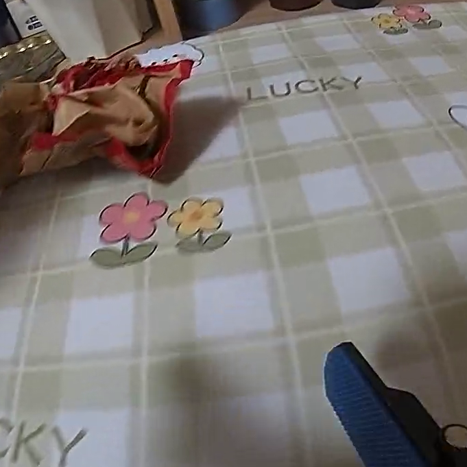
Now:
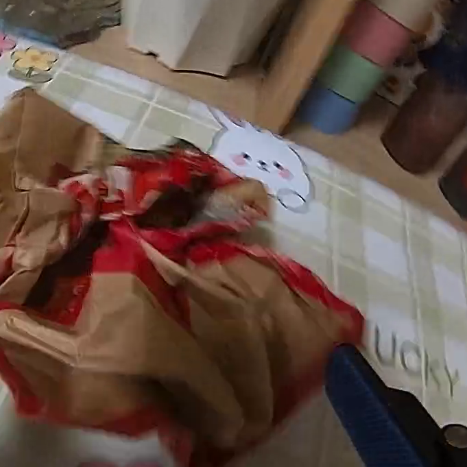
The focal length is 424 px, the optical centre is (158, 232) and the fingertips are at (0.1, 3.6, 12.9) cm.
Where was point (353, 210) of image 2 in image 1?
[237, 46]
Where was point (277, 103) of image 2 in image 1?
[169, 30]
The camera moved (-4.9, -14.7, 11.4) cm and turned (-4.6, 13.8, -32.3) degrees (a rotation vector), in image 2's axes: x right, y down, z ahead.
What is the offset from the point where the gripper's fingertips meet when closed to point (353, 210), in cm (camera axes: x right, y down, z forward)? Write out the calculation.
Same point in image 1: (237, 46)
Lens distortion: too large to triangulate
Depth by eye: about 25.5 cm
Right of the camera: about 12.7 cm
Down from the camera: about -1.4 cm
Offset = (right, down, depth) - fingertips = (12.7, -1.4, 25.5) - (0.1, 3.6, 12.9) = (12.6, -5.0, 12.6) cm
Would closing now pinch that exact spot? no
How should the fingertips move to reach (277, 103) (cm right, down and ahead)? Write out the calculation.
Same point in image 1: (169, 30)
Lens distortion: too large to triangulate
Depth by eye: about 31.3 cm
Right of the camera: about 9.3 cm
Down from the camera: about -10.1 cm
Offset = (right, down, depth) - fingertips = (9.3, -10.1, 31.3) - (0.1, 3.6, 12.9) = (9.2, -13.7, 18.4) cm
Would closing now pinch that exact spot? no
